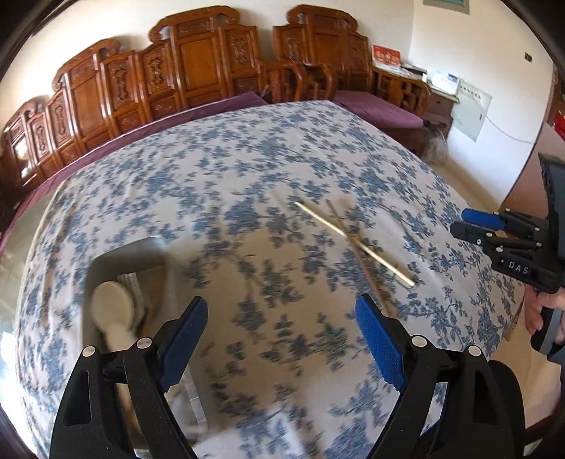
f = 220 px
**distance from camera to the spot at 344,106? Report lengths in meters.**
0.844 m

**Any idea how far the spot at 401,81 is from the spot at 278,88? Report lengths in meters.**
0.822 m

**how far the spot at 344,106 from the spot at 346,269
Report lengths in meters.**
0.917 m

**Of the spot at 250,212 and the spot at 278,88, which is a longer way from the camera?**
the spot at 278,88

